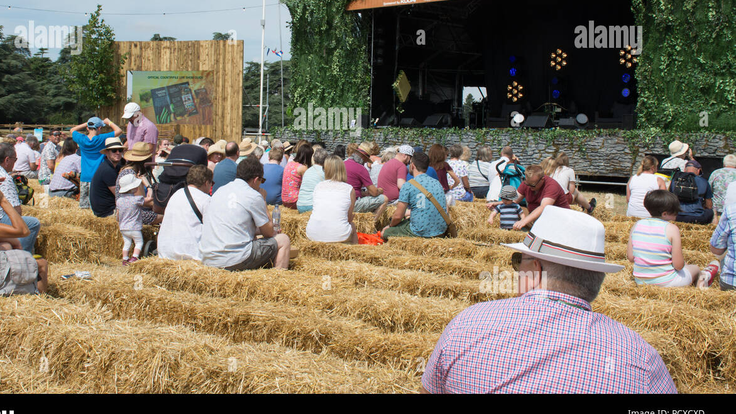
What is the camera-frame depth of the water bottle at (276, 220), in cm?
716.4
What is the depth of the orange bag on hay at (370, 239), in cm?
766.4
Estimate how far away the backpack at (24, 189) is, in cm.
785.5
